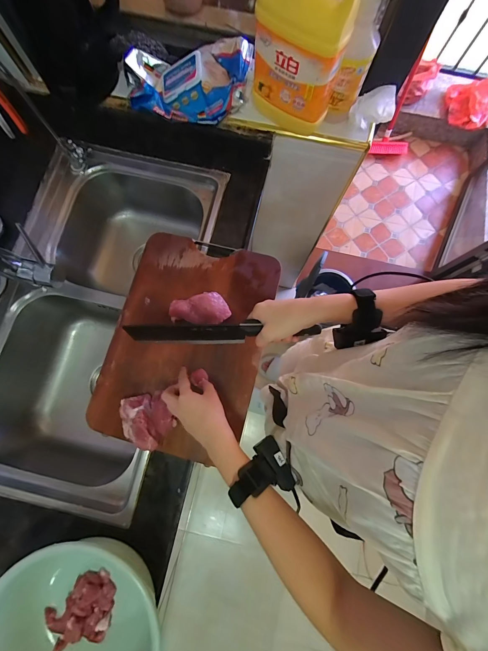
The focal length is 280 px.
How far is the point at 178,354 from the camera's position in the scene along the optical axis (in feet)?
1.69

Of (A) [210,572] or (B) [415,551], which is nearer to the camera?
(B) [415,551]

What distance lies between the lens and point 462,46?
1.58 meters

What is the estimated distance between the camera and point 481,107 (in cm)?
150.0

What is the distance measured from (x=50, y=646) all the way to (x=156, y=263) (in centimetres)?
63.4

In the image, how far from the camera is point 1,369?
72.0cm

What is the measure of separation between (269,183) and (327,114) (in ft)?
0.75

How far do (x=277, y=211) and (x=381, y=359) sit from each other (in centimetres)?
71.8

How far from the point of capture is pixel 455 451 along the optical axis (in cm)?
16.4

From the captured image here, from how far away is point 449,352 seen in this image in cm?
19.4

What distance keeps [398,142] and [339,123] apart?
1434 mm

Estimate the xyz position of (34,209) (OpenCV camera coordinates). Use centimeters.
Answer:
(-46.2, -25.5, 60.6)

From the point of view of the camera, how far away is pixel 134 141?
63.6cm

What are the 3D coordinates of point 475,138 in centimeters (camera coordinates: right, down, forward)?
(137.7, -110.8, 163.6)

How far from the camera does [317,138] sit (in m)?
0.57

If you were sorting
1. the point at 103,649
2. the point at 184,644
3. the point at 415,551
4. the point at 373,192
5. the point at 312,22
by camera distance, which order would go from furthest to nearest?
the point at 373,192 > the point at 184,644 > the point at 103,649 > the point at 312,22 > the point at 415,551

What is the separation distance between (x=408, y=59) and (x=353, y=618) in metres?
0.86

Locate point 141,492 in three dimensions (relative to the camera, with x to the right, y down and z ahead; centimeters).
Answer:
(-17.8, 28.9, 47.8)

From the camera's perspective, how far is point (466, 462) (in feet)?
0.52

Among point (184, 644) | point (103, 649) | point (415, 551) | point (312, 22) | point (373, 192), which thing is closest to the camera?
point (415, 551)

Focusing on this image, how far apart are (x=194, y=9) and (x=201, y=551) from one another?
1.66m

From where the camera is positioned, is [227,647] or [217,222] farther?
[227,647]
